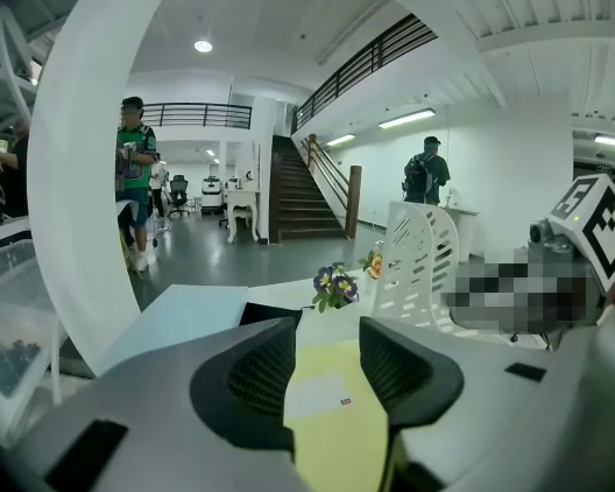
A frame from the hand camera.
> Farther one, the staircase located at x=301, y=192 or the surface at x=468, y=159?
staircase located at x=301, y=192
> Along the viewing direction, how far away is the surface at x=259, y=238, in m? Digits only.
2.575
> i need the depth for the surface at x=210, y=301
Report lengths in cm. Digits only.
41.2
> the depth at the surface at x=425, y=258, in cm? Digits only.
24.0
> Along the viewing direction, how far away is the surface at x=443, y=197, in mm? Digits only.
2434
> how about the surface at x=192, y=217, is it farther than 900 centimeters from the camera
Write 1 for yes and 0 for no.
0
